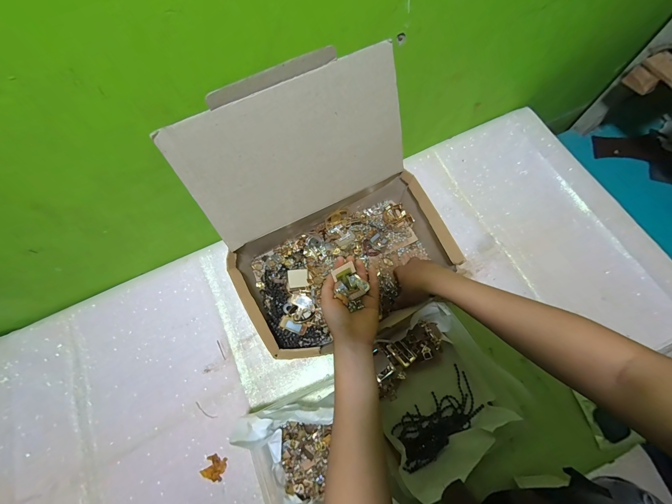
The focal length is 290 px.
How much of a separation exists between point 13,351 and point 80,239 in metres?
0.285

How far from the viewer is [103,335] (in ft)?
1.710

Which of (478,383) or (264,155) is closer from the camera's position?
(264,155)

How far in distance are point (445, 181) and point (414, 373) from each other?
380mm

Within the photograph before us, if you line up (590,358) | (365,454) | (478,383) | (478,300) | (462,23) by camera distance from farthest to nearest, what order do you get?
(478,383)
(462,23)
(478,300)
(365,454)
(590,358)

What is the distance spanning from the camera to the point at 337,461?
306 mm

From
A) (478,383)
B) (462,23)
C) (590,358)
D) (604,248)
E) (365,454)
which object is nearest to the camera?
(590,358)

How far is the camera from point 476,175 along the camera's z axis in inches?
23.52

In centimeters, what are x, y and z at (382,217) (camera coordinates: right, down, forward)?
(9.1, -6.8, 56.7)

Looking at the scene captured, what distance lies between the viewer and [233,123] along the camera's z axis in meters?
0.353

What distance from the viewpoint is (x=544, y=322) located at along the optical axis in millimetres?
303

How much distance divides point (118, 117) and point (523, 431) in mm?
686

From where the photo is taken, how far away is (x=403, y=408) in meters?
0.465

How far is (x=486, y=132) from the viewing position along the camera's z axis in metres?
0.625

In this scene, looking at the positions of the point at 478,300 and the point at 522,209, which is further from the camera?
the point at 522,209

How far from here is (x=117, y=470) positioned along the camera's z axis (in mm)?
457

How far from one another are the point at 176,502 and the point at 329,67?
2.173ft

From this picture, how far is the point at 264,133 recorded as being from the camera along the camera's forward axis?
0.373m

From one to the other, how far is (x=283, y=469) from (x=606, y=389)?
41.8cm

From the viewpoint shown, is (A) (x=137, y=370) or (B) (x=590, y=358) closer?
(B) (x=590, y=358)

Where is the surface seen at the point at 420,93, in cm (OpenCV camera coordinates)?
(13.3, -24.9, 45.3)

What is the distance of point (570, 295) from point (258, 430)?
1.847 feet

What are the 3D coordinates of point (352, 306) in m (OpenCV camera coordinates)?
(0.023, 0.079, 0.417)
